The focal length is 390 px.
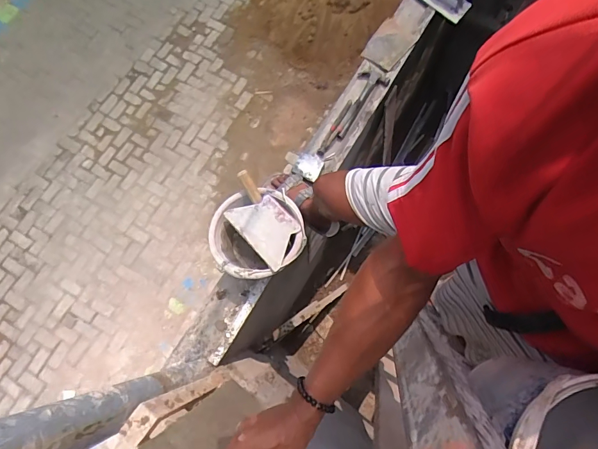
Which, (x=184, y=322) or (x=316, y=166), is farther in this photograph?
(x=184, y=322)

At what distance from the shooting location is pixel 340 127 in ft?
3.840

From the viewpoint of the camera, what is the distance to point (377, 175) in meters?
0.653

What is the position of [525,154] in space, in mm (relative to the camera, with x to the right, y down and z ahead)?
(140, -43, 241)

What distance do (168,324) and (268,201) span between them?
1.995m

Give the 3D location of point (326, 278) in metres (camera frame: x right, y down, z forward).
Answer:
(0.176, 0.346, 2.487)

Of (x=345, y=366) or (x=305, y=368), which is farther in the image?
(x=305, y=368)

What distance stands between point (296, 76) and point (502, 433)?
8.898 feet

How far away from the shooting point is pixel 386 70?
1214mm

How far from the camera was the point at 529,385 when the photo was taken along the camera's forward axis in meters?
0.392

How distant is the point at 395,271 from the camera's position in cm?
42.9

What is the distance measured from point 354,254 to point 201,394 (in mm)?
1771

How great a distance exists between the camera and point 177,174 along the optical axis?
111.77 inches

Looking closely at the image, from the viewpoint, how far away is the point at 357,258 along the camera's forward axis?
251.9cm

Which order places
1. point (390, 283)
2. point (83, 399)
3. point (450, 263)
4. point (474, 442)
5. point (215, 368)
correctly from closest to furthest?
1. point (474, 442)
2. point (450, 263)
3. point (390, 283)
4. point (83, 399)
5. point (215, 368)

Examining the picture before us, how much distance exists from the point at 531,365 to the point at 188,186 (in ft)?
8.687

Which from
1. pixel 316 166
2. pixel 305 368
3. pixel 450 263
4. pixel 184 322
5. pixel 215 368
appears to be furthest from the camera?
pixel 184 322

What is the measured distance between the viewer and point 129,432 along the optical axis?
584mm

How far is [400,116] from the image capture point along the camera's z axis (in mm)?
2157

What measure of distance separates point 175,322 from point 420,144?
2.029m

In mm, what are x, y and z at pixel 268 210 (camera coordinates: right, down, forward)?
(-77, -37, 989)

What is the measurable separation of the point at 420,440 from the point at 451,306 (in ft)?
1.364

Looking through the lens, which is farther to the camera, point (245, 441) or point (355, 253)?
point (355, 253)
